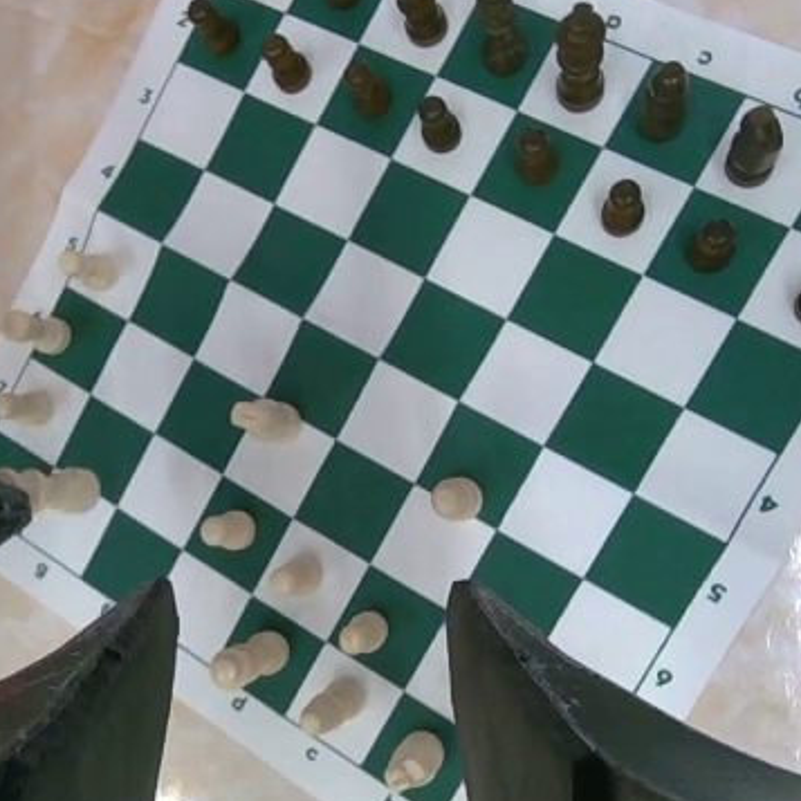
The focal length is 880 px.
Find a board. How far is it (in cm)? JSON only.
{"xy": [640, 407], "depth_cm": 32.8}
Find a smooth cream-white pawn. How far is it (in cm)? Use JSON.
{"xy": [48, 333], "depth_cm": 38.7}
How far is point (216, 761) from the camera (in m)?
0.374
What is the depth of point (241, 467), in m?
0.373
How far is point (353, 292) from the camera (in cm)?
36.1
